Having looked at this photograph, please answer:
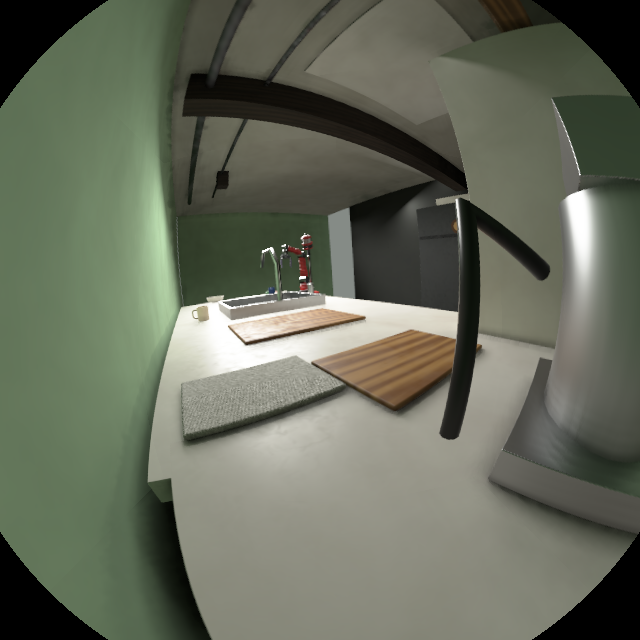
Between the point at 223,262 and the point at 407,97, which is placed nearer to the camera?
the point at 407,97

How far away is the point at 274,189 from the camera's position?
344.9cm

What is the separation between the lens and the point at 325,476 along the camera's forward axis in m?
0.25

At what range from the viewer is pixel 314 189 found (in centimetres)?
364.3

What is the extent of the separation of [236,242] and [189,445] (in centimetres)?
497.6

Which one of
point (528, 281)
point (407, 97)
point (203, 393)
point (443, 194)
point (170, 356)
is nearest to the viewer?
point (203, 393)

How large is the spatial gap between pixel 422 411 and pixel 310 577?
0.32 meters

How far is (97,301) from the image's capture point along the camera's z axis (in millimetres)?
280

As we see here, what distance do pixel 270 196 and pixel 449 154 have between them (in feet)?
10.10

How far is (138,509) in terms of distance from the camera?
0.19 metres

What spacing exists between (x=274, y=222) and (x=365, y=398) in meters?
5.29

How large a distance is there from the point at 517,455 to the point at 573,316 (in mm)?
184

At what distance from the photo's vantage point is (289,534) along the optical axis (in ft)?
0.54

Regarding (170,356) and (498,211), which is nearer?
(498,211)

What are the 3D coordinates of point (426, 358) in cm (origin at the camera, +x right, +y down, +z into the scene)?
(28.0, 10.1, 55.9)

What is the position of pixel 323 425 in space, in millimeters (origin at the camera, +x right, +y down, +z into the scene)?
(6, 178, 362)

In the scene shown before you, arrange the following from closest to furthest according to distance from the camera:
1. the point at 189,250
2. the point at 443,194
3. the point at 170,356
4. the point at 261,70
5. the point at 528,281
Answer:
1. the point at 528,281
2. the point at 170,356
3. the point at 261,70
4. the point at 443,194
5. the point at 189,250

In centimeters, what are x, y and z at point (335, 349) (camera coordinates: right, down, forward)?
(5.0, 9.4, 73.5)

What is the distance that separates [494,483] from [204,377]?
25.96 inches

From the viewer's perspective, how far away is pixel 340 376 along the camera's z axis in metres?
0.51

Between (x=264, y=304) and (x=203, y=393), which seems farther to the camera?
(x=264, y=304)

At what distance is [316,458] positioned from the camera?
0.937 feet

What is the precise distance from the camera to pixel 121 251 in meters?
0.43
